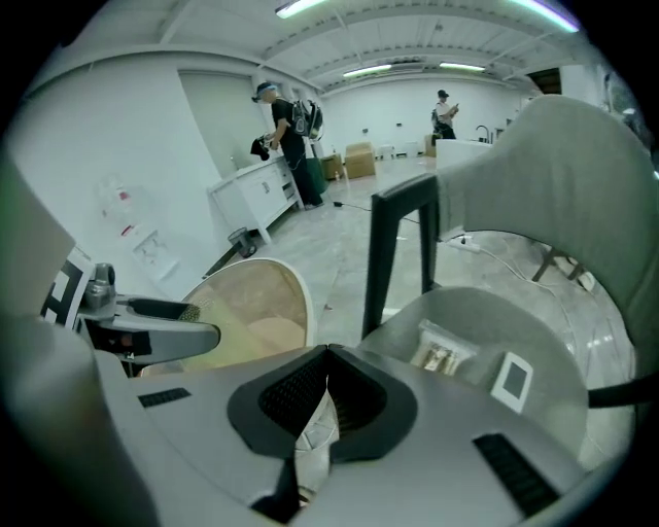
Is the spot at pixel (266, 131) or is the spot at pixel (462, 304) the farther one from the camera? Answer in a sentence. The spot at pixel (266, 131) is further.
Could you work out the distance between the spot at pixel (316, 189) and the spot at pixel (349, 246)? Tell me briefly. Approximately 128 cm.
The spot at pixel (277, 237) and the spot at pixel (462, 304): distance? Tell me briefly. About 179 cm apart.
